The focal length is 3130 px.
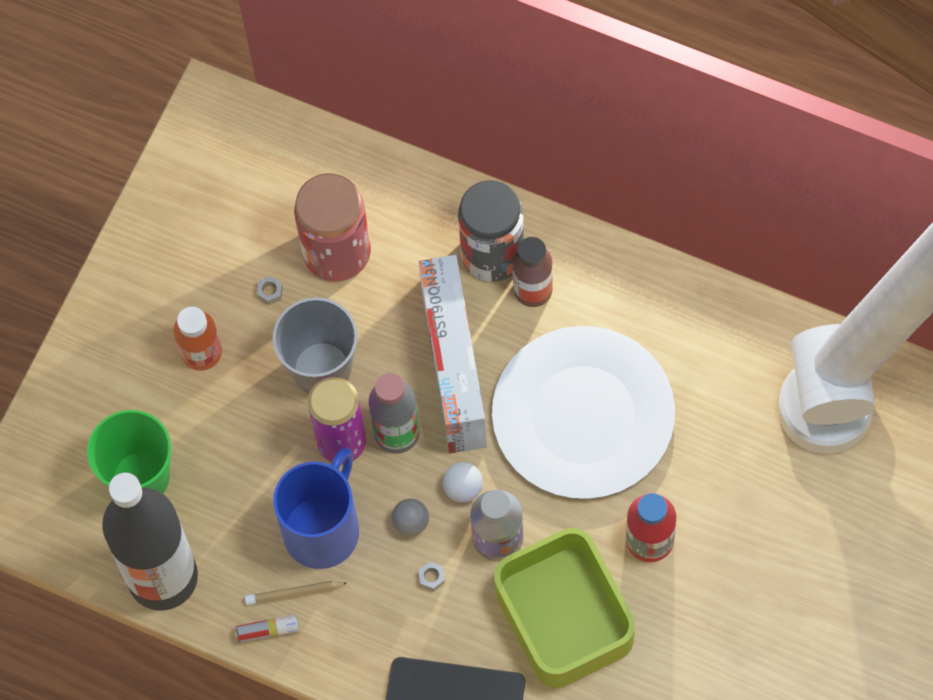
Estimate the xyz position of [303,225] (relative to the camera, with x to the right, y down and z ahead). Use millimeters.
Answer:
(-173, -132, 3321)

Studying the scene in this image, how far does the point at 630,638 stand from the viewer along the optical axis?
3230 millimetres

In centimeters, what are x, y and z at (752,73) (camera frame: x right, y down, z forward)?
(30.1, -29.1, 330.4)

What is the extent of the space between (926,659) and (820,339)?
1.160ft

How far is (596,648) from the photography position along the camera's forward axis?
327.9 cm

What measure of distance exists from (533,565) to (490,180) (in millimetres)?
410

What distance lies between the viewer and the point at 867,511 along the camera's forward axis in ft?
10.910

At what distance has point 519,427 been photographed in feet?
11.025

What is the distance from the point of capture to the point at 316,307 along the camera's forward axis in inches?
131.44

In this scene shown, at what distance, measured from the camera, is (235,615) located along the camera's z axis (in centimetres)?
330.7

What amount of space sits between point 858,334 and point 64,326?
0.885 meters

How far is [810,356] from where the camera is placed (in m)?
3.238

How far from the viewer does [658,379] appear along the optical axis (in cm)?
337.0

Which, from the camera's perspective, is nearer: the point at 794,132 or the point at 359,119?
the point at 794,132

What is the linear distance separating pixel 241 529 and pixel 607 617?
0.401 m

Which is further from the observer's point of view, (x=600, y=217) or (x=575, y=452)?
(x=600, y=217)

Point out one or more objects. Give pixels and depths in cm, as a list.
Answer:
- nut (430, 568): 330.9 cm
- box (452, 354): 330.2 cm

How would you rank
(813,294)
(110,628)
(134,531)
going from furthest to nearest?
(110,628) > (813,294) > (134,531)
